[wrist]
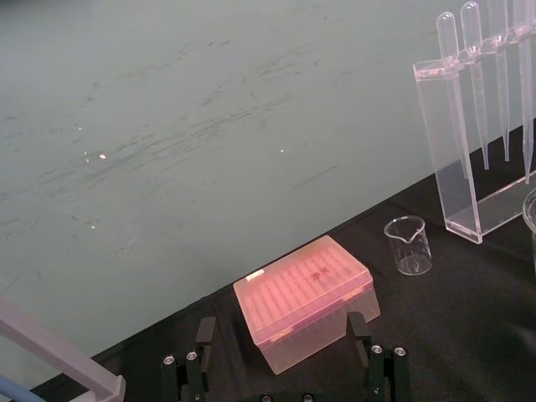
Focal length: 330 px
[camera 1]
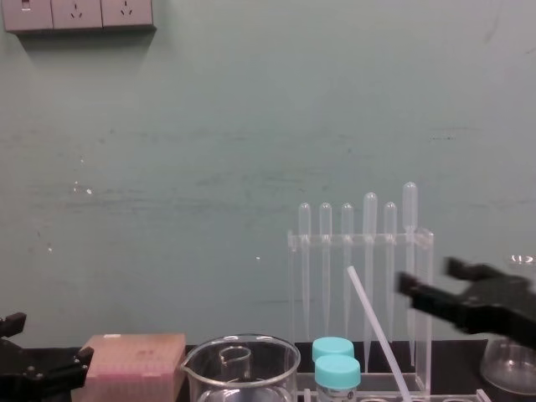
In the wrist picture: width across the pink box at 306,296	12 centimetres
